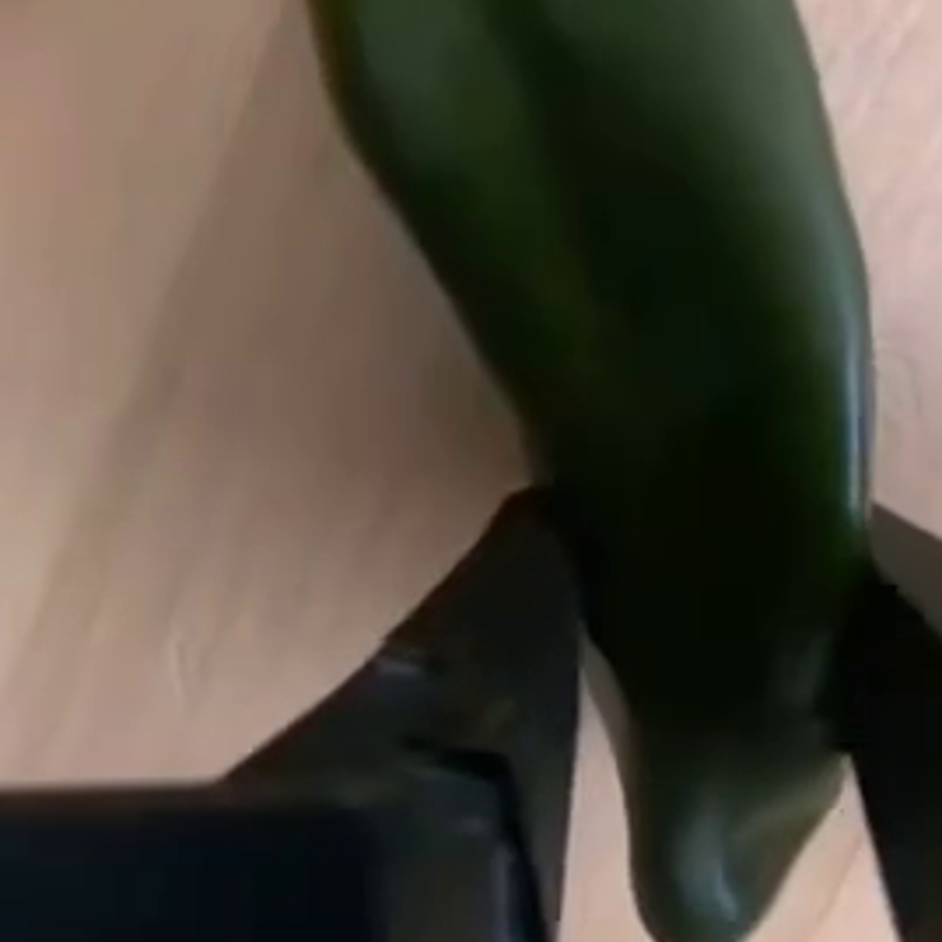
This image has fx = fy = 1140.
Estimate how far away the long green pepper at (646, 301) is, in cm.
9.1
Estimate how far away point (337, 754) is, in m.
0.062
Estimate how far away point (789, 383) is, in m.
0.088
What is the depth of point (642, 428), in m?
0.090
